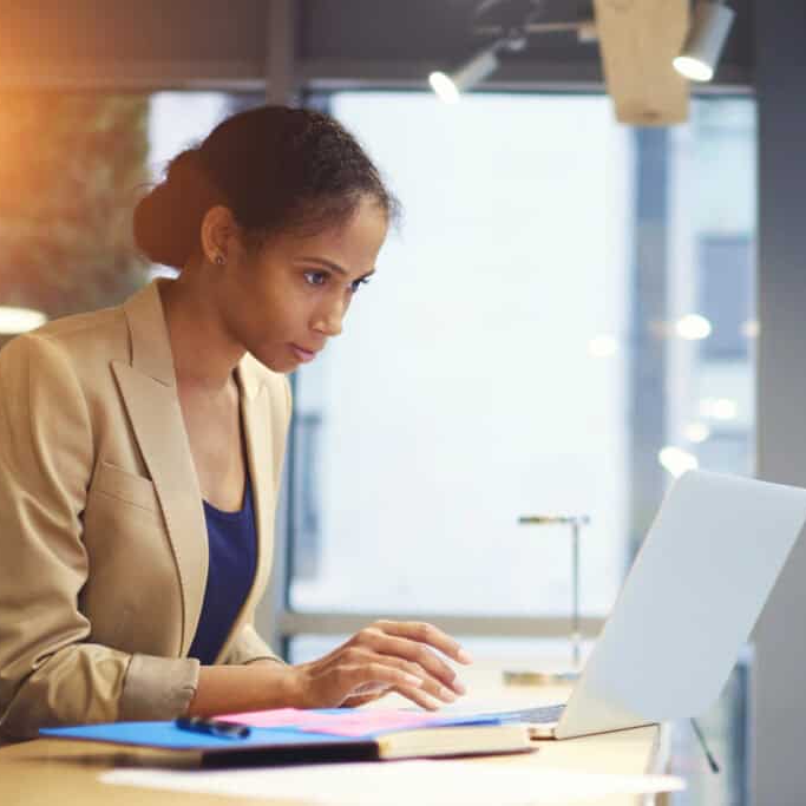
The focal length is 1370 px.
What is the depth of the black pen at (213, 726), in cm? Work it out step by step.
Opposite edges: (174, 722), (251, 733)
True size parallel to the image plane ~ 6.6 cm
Apparent size = sqrt((251 - 174)**2 + (733 - 722)**2) = 78 px
Distance = focal length * true size / apparent size = 1370 * 6.6 / 78 = 115.9 cm
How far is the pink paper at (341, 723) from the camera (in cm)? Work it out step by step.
Opposite edges: (216, 720), (439, 715)
True size parallel to the image plane ~ 21.6 cm
Apparent size = sqrt((439 - 216)**2 + (720 - 715)**2) = 223 px
Distance = focal length * true size / apparent size = 1370 * 21.6 / 223 = 132.7 cm
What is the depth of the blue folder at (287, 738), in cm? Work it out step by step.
Opposite edges: (39, 736), (498, 715)
True size parallel to the image plane ~ 39.5 cm
Apparent size = sqrt((498 - 39)**2 + (736 - 715)**2) = 459 px
Distance = focal length * true size / apparent size = 1370 * 39.5 / 459 = 117.9 cm
